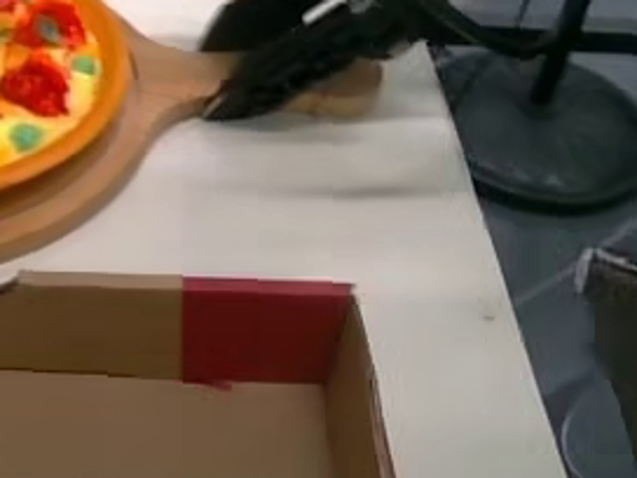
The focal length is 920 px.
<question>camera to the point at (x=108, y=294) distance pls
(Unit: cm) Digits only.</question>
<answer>25.8</answer>
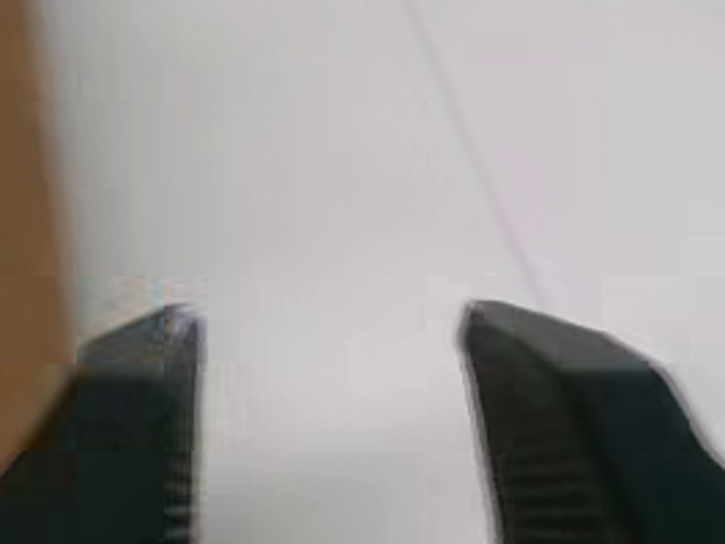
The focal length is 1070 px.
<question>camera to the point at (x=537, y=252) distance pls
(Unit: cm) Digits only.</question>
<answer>24.0</answer>
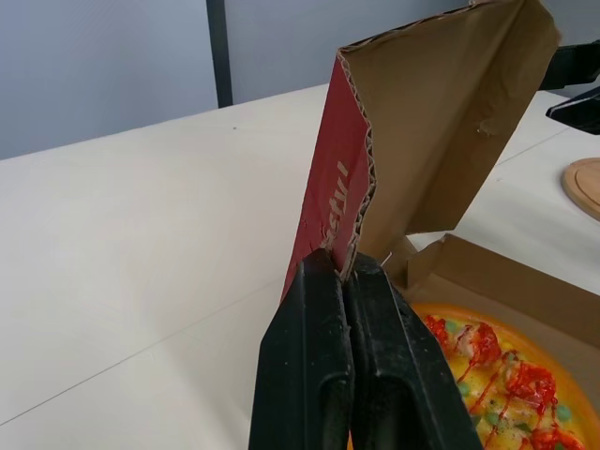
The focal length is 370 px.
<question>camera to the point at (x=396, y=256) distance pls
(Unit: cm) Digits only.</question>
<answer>33.3</answer>
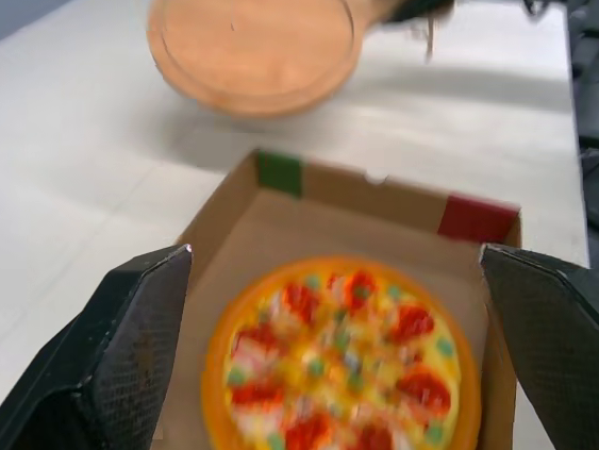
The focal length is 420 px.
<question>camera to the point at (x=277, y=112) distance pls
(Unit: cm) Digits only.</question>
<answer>34.2</answer>
